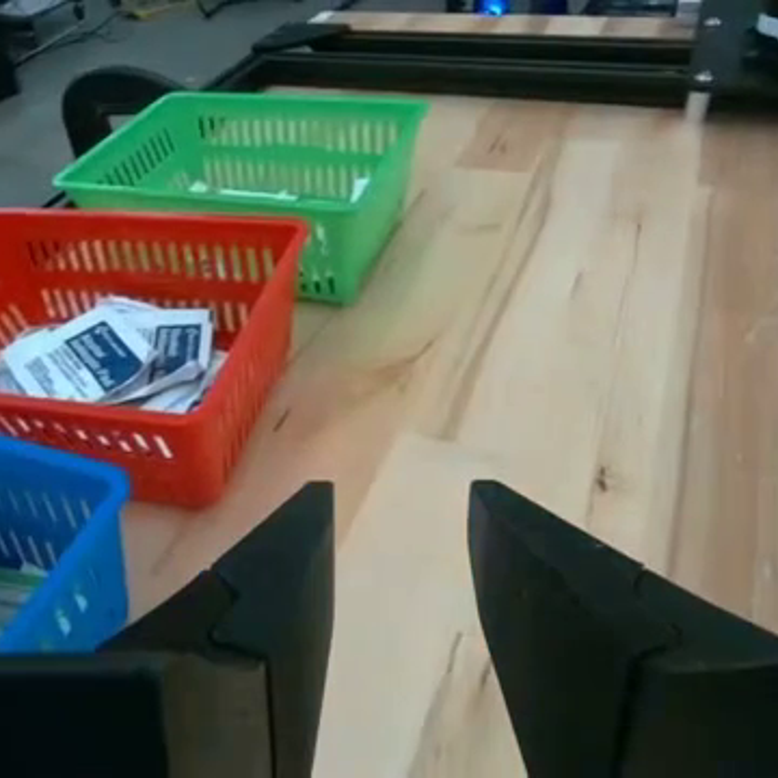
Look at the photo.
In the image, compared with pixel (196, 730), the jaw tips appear higher.
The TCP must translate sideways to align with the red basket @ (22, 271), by 6.2 inches to the left.
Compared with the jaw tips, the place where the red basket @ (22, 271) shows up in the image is higher.
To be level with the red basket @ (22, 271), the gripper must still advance 8.7 inches.
